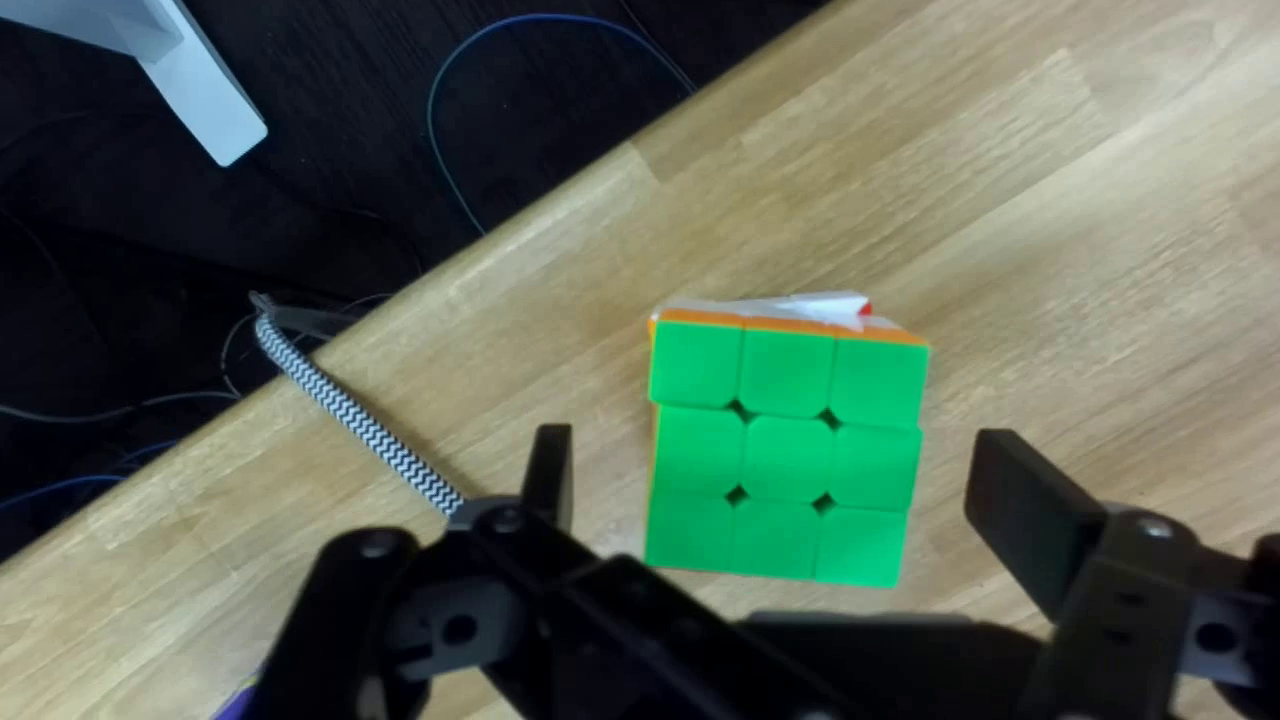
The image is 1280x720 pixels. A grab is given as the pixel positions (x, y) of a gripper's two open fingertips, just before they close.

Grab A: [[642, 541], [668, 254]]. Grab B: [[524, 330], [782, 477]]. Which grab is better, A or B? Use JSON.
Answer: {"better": "A", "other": "finger_hits_object"}

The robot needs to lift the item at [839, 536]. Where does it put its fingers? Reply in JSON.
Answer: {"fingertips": [[610, 404], [926, 427]]}

